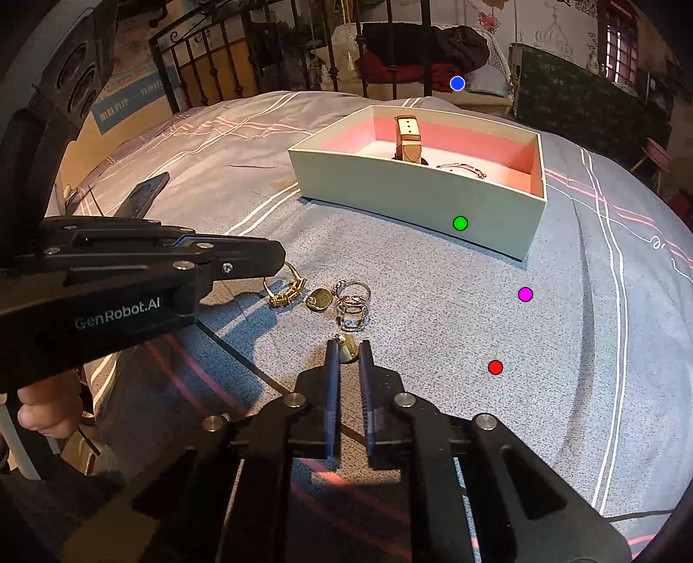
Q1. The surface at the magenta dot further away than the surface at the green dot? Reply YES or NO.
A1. NO

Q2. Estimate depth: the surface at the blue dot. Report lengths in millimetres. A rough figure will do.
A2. 1068 millimeters

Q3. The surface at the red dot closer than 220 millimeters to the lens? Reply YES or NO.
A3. YES

